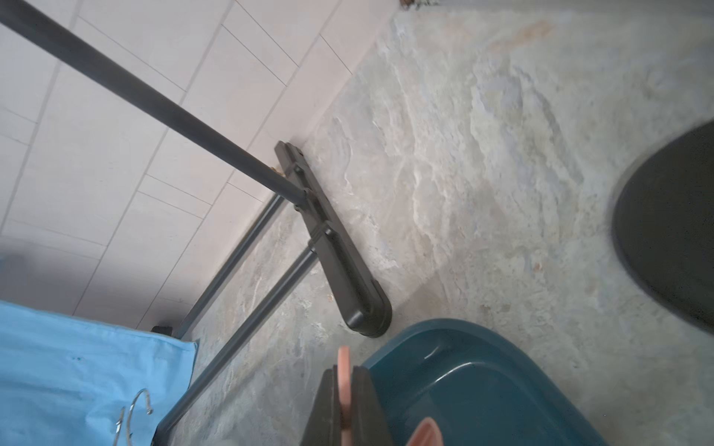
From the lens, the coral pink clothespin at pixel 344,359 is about 9cm away.
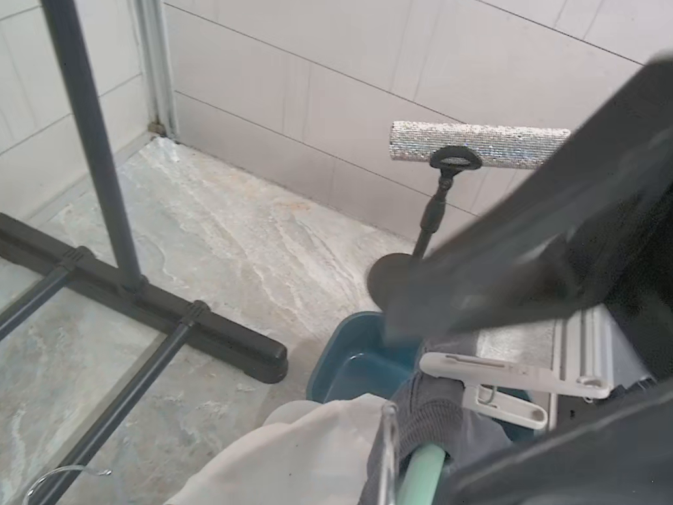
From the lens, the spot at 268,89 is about 72cm away.
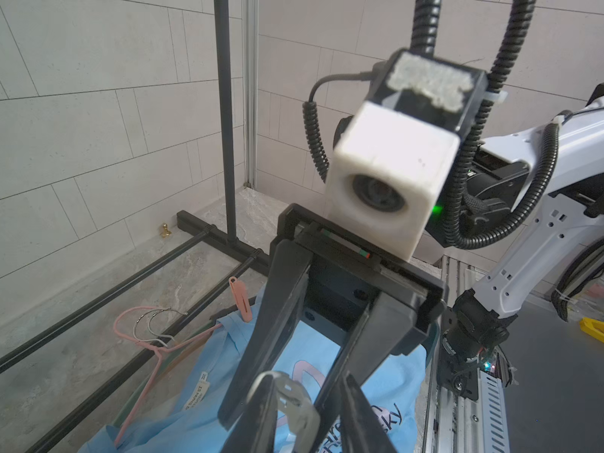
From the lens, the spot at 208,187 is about 81cm away.
